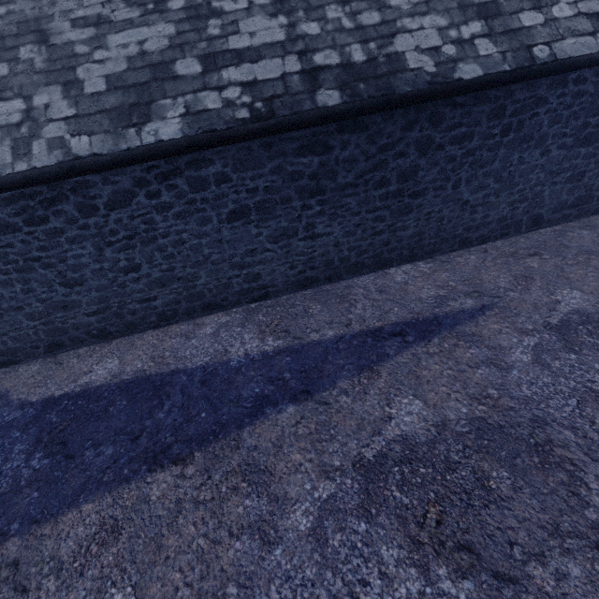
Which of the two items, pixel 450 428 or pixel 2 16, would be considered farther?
pixel 2 16

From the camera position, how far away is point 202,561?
271cm

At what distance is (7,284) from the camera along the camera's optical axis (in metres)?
4.55

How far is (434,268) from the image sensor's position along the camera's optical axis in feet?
18.7

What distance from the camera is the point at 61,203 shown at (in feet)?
13.5

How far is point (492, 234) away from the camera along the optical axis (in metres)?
6.02

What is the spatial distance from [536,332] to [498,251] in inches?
89.0

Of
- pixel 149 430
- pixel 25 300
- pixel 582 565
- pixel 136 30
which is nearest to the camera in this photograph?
pixel 582 565

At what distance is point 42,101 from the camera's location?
3.90m

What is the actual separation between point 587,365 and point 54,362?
796 cm

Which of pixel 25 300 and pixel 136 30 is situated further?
pixel 25 300

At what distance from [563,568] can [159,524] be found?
139 inches

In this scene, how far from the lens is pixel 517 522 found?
258cm

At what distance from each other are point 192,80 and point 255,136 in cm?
113

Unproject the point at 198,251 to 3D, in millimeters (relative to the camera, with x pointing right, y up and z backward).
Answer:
(-1648, 790, -4906)

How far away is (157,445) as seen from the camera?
12.1 feet

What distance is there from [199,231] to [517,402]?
482cm

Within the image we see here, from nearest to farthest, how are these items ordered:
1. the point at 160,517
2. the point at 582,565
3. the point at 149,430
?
the point at 582,565, the point at 160,517, the point at 149,430

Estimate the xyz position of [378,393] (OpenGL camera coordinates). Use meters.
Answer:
(1.00, -1.19, -3.78)

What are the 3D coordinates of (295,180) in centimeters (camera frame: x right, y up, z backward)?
(-6, 183, -459)

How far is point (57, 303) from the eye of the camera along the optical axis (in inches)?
193

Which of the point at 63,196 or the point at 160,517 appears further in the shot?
the point at 63,196

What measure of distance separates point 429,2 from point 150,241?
5.47 metres
